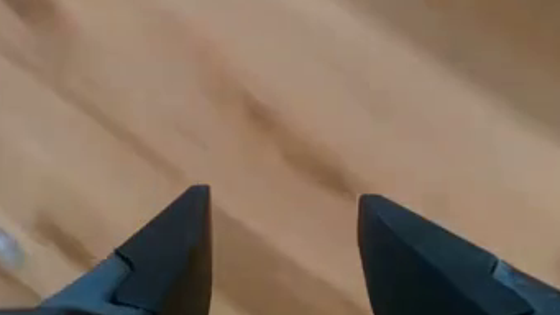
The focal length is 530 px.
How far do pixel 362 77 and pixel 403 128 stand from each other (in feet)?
0.064

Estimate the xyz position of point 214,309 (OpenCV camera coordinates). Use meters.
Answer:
(-0.028, 0.064, 0.230)

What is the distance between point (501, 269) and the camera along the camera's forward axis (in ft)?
0.249

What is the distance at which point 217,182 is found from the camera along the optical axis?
19.7 centimetres

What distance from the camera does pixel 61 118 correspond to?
0.213 m

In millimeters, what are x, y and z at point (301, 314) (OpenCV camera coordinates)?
(8, 60, 212)

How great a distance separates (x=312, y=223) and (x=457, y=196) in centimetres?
5.0

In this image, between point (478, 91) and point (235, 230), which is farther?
point (235, 230)

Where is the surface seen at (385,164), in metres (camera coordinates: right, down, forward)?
(0.032, 0.002, 0.168)

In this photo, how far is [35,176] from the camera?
236mm

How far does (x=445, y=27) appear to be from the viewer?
0.468 ft

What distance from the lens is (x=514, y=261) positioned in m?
0.168

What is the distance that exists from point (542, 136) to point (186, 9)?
111mm

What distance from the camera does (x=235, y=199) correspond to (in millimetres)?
197

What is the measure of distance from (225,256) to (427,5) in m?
0.123

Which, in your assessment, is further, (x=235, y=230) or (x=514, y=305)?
(x=235, y=230)

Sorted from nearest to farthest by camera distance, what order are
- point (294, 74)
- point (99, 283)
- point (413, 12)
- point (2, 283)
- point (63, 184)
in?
1. point (99, 283)
2. point (413, 12)
3. point (294, 74)
4. point (63, 184)
5. point (2, 283)

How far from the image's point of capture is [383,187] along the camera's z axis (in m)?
0.172

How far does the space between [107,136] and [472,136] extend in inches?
5.26

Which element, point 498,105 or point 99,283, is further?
point 498,105

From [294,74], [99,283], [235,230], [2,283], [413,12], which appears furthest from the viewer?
[2,283]

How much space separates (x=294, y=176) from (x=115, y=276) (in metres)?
0.119

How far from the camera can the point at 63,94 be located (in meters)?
0.206
